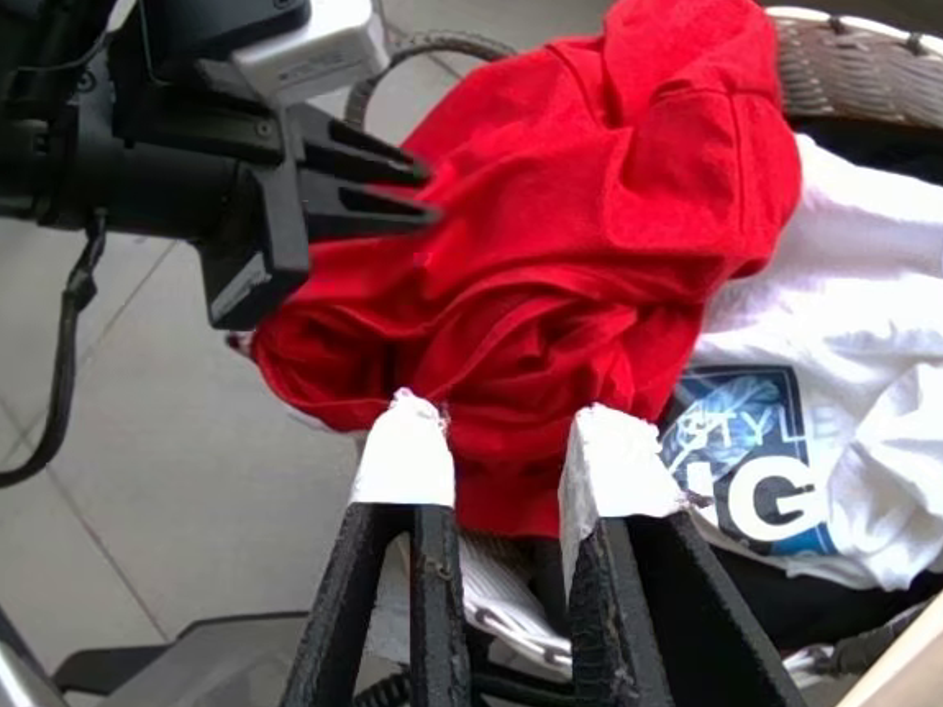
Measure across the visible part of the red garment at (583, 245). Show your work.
Actual span: about 17.0 cm
Edge pixels: (428, 117), (696, 339)
Span in pixels = sqrt((696 - 428)^2 + (339 - 117)^2) = 348 px
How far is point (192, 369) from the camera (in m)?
1.125
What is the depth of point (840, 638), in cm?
47.6
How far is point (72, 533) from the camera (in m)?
1.178
